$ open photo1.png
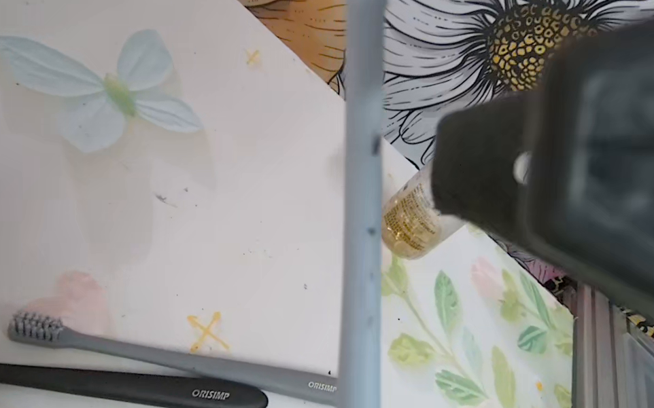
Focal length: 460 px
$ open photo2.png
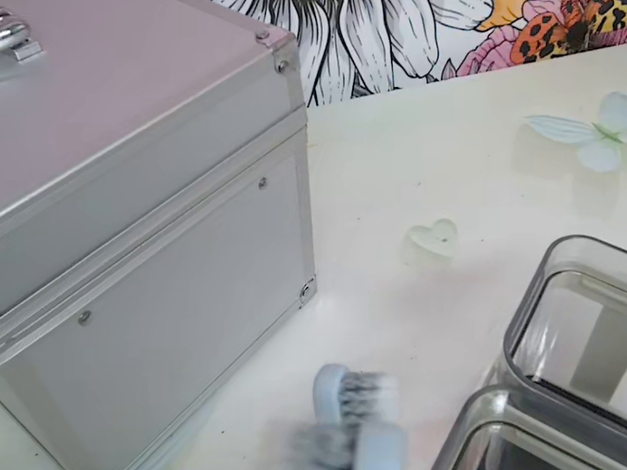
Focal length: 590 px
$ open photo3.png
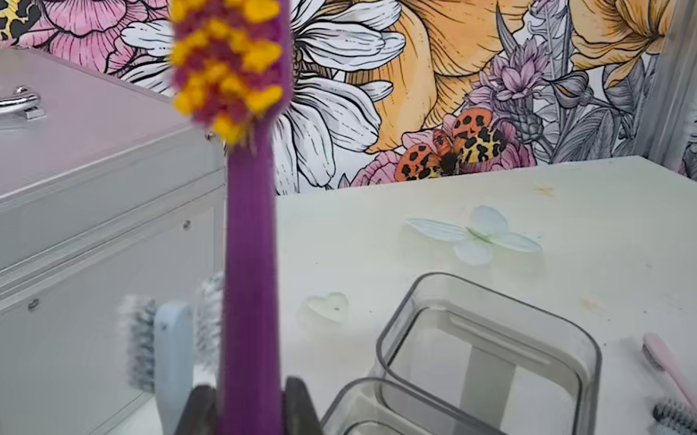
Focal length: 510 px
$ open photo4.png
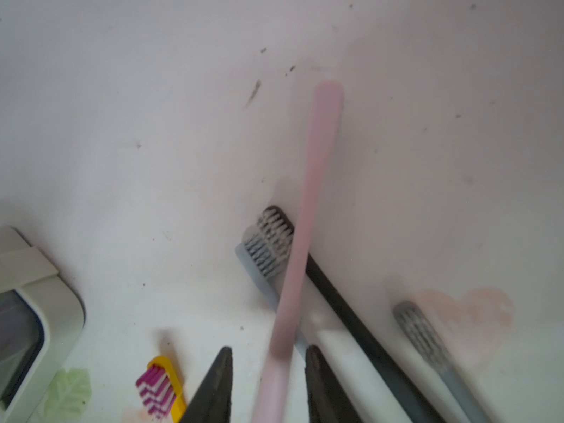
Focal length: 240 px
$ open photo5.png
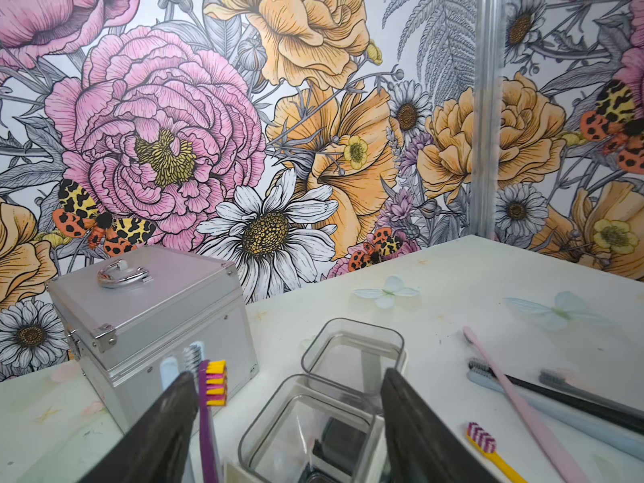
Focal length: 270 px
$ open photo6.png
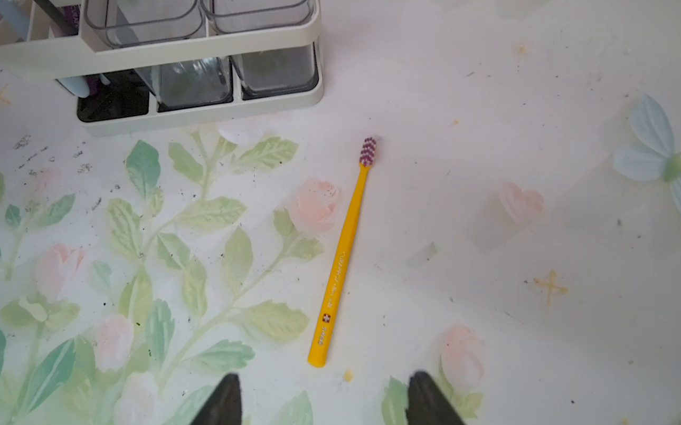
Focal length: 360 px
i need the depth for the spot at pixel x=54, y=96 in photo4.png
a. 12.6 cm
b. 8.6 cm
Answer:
a
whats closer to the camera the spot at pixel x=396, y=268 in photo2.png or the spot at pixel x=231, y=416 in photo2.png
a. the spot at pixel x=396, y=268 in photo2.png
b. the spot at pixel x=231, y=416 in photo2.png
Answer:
b
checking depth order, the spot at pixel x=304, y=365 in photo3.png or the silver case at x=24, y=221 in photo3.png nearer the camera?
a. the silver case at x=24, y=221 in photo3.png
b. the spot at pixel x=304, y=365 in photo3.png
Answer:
a
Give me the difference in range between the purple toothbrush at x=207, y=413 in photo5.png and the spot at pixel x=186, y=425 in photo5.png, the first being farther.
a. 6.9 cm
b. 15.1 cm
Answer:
a
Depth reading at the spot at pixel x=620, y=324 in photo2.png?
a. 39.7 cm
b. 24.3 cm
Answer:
b
